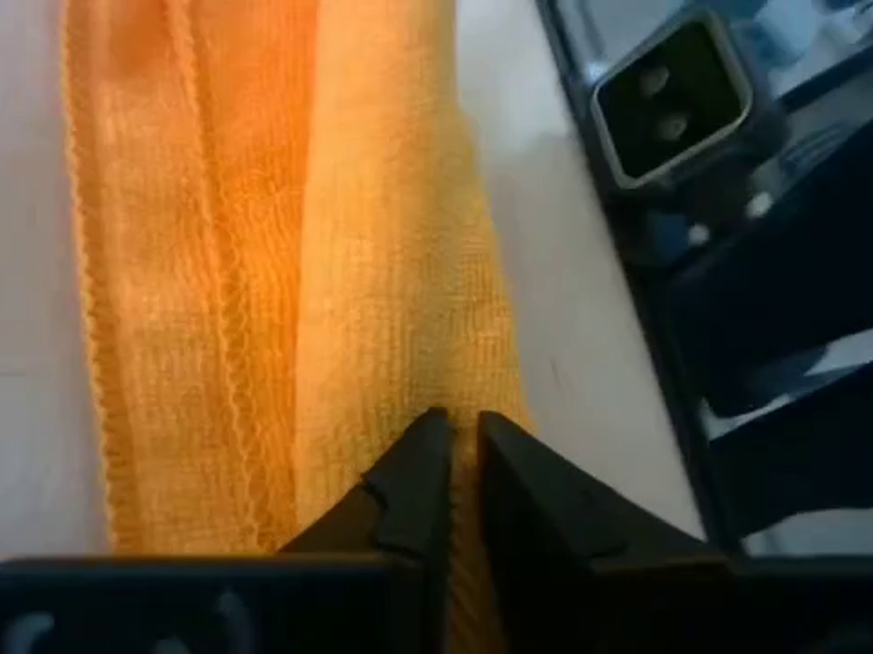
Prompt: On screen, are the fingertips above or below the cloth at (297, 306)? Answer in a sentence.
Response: The fingertips appear below the cloth at (297, 306) in the photo.

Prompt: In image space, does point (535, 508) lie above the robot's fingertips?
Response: No.

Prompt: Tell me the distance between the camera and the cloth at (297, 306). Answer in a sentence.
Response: The z-distance from the camera to the cloth at (297, 306) is 11.1 cm.

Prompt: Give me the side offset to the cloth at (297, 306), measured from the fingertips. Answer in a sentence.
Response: The left/right displacement of the cloth at (297, 306) relative to the tool tip is 3.1 cm to the left.

